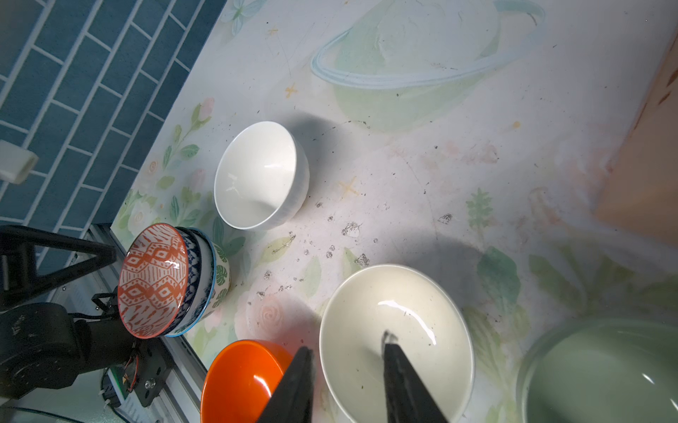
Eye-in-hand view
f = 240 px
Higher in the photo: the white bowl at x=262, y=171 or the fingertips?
In the photo, the white bowl at x=262, y=171 appears higher than the fingertips.
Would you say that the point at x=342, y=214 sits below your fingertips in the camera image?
Nope.
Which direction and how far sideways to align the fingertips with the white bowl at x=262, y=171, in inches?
Roughly 4.1 inches to the left for the white bowl at x=262, y=171.
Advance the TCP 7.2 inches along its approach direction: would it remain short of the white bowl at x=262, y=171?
Yep
